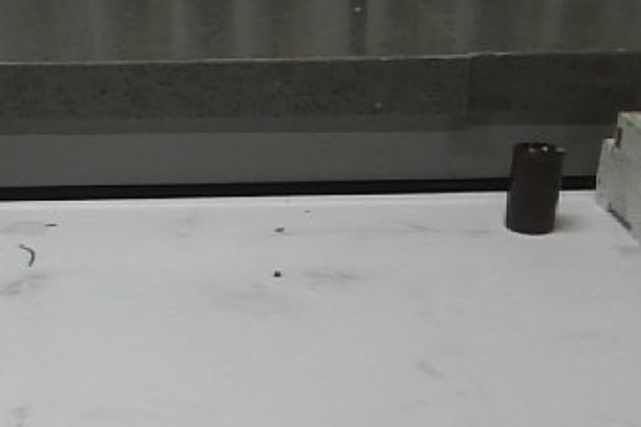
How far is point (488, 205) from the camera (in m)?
0.64
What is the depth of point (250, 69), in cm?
62.1
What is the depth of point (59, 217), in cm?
63.3
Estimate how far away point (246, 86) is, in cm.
62.4
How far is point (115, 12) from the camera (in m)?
1.25
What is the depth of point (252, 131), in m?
0.65
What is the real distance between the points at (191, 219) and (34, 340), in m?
0.18
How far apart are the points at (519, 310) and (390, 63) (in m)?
0.20
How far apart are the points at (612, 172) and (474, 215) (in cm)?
8.9
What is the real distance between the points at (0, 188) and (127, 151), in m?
0.09
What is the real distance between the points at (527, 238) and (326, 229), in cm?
12.3
